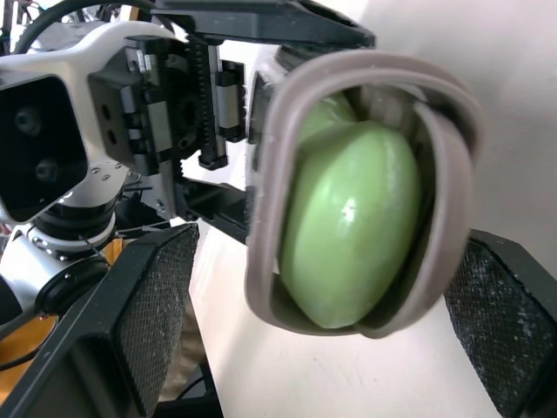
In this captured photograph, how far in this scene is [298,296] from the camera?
0.071 metres

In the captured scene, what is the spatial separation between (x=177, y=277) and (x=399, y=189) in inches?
2.10

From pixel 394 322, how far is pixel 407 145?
0.117ft

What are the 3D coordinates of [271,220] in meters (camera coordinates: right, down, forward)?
(-0.002, 0.002, 0.069)

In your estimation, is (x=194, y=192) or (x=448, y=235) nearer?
(x=448, y=235)

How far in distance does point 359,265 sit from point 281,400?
0.537 feet

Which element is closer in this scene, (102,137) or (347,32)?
(347,32)

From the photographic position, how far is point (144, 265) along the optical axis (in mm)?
69

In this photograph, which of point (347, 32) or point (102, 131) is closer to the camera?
point (347, 32)

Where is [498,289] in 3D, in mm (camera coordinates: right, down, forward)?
(44, 16, 68)

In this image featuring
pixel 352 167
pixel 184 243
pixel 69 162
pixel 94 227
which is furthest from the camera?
pixel 94 227

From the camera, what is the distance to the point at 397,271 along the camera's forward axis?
0.225 ft

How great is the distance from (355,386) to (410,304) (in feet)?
0.314

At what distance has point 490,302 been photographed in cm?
7.0

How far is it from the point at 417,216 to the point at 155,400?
0.064 metres

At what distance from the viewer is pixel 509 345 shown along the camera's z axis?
0.213 ft

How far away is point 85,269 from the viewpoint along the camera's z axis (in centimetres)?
27.4

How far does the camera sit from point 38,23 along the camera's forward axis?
0.503 ft

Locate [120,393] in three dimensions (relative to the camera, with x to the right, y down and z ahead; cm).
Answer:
(-2.9, 3.4, 6.1)

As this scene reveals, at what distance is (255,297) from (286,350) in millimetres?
135

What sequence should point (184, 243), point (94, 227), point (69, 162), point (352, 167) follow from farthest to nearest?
point (94, 227)
point (69, 162)
point (184, 243)
point (352, 167)

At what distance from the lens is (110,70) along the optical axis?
13.8 cm

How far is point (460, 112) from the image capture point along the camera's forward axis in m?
0.072
